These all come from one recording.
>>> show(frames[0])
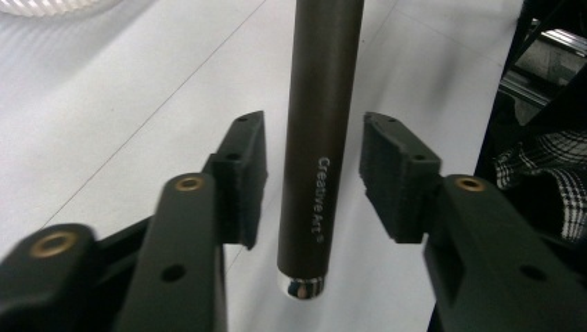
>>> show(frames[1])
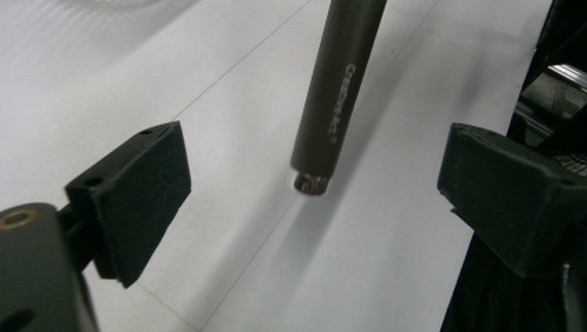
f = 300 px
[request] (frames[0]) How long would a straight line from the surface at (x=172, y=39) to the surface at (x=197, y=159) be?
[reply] about 9.8cm
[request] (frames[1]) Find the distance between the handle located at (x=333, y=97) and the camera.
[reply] about 10.3cm
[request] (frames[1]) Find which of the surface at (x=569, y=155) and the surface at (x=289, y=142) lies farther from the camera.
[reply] the surface at (x=569, y=155)
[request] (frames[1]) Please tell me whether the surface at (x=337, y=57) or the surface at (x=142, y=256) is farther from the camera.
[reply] the surface at (x=337, y=57)
